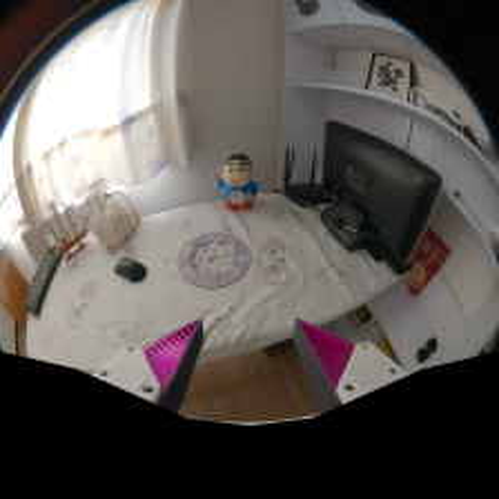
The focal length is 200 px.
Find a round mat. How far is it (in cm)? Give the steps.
Pixel: (206, 259)
Opposite edges: (177, 260), (250, 260)
Span in the image = 250 - 177 = 73 px
Physical span ≈ 22.5 cm
Distance from the camera = focal length * physical span / span in the image = 200 * 22.5 / 73 = 61.6 cm
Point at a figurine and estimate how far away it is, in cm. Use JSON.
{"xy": [237, 181], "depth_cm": 64.4}
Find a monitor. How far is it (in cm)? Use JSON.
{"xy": [379, 194], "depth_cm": 47.2}
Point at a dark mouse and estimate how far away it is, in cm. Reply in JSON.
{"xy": [132, 270], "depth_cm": 49.6}
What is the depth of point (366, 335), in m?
0.71
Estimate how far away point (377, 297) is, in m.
0.67
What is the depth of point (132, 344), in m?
0.36
